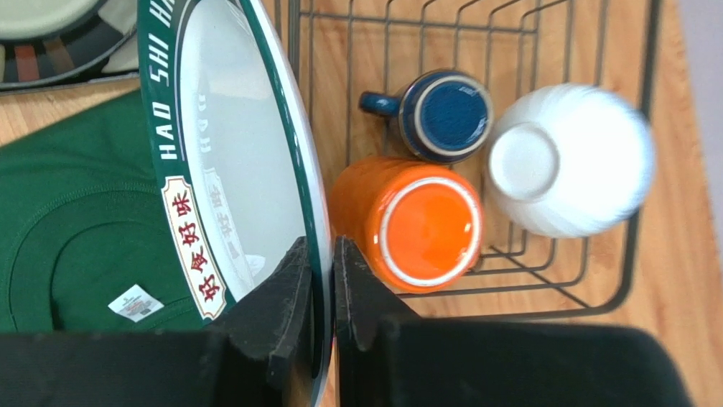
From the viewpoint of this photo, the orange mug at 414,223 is 29 centimeters away.
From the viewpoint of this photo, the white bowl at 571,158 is 32 centimeters away.
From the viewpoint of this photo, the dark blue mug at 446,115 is 30 centimeters away.
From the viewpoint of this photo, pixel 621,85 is 46 centimeters away.
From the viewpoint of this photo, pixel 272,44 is 11 centimeters away.
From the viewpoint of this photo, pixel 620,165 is 32 centimeters away.
